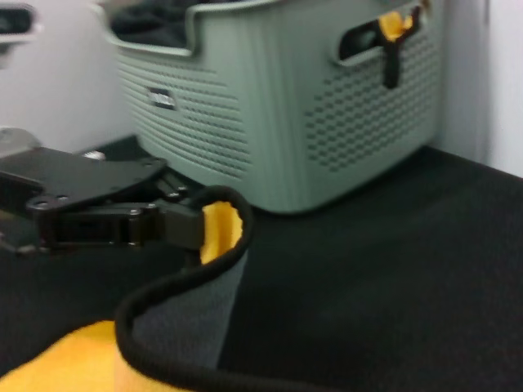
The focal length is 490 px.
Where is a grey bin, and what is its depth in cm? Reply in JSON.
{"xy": [276, 120], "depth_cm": 39.7}
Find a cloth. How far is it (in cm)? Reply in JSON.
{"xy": [153, 22], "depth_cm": 47.9}
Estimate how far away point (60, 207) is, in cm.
25.6
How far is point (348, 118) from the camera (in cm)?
42.8
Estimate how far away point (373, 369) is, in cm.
28.5
